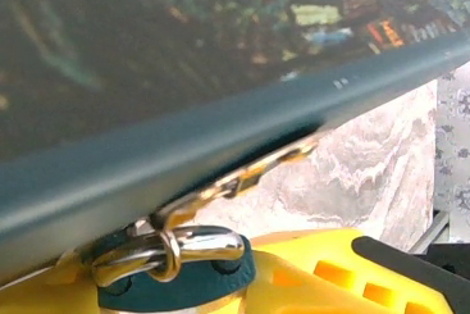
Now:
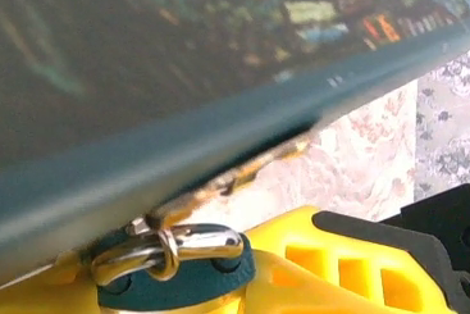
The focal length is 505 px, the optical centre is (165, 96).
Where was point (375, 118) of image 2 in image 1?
hidden
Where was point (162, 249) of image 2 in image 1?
moved
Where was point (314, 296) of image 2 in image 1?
on the gripper
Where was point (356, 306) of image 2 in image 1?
on the gripper
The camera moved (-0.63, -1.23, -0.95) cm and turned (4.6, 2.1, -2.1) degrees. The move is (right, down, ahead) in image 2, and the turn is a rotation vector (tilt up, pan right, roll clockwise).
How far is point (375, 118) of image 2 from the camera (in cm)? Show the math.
Same point in image 1: hidden, so can't triangulate
Estimated depth ≈ 45.0 cm
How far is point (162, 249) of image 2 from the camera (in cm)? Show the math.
Same point in image 1: it moved, so can't triangulate
Estimated depth ≈ 7.4 cm
